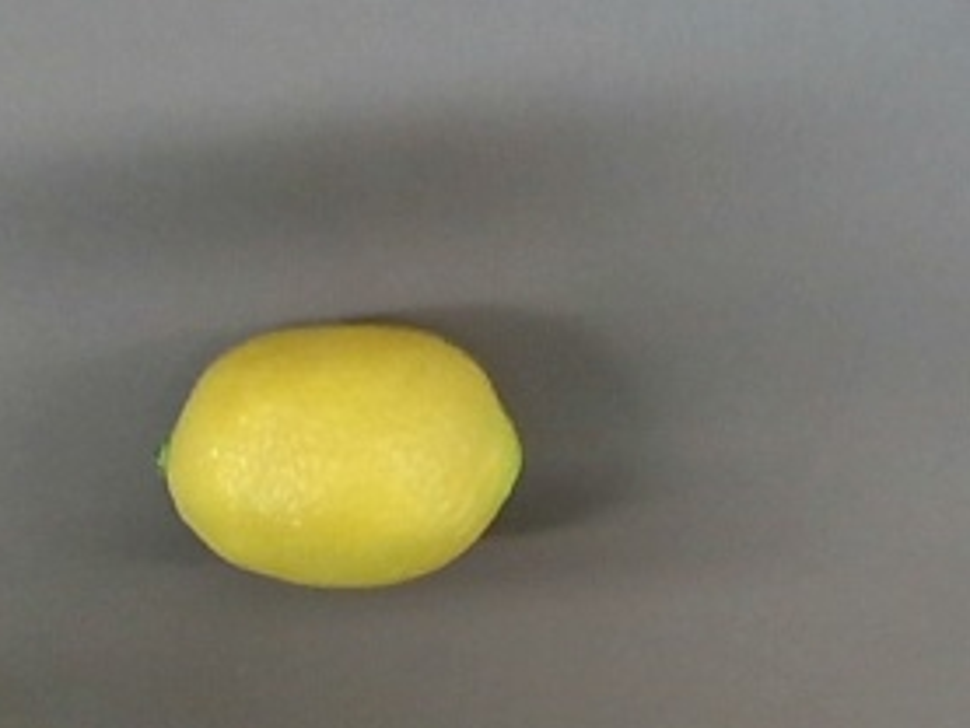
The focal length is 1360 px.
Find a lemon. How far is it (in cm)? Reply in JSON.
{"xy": [344, 453], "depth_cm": 31.1}
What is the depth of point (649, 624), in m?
0.382
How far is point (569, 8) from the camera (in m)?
0.335
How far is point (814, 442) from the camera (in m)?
0.364
